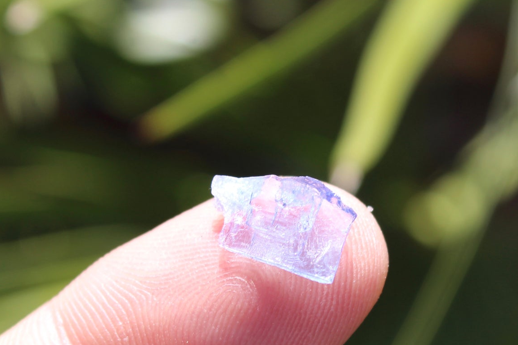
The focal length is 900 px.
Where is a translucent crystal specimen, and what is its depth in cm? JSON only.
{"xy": [283, 223], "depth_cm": 7.1}
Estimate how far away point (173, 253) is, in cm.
7.2
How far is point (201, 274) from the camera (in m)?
0.07
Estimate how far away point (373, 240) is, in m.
0.07
